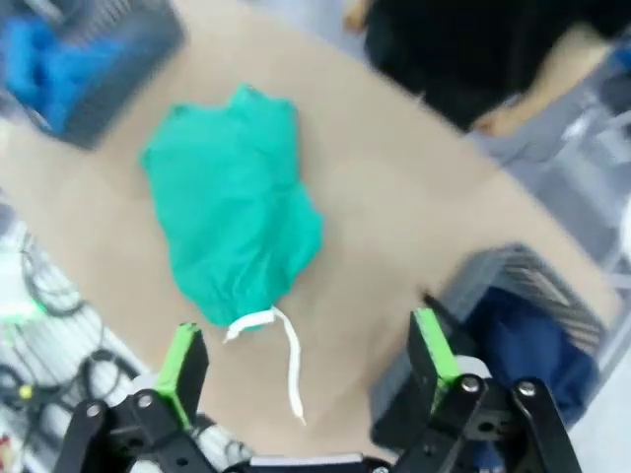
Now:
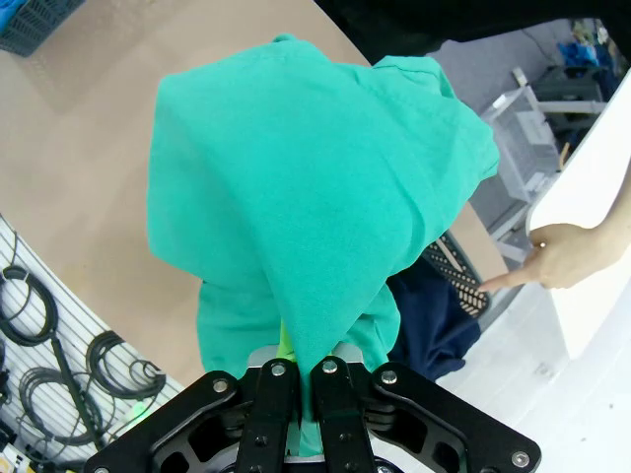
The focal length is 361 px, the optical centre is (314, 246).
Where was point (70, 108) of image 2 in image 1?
[140, 192]
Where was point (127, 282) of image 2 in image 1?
[211, 359]
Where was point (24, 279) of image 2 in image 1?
[111, 361]
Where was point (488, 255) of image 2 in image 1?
[595, 285]
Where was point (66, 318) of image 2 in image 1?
hidden
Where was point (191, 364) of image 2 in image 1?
[283, 442]
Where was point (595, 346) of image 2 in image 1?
out of view
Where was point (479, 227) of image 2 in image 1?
[580, 255]
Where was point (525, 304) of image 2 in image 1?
out of view
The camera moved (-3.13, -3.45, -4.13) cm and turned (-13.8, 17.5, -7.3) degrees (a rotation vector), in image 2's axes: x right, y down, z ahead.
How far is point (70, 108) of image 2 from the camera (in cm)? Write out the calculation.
In image 1: (140, 192)
Lens distortion: too large to triangulate
Depth by eye ~ 42.0 cm
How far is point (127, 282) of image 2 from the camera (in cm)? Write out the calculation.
In image 1: (211, 359)
Lens distortion: too large to triangulate
Depth by eye ~ 50.2 cm
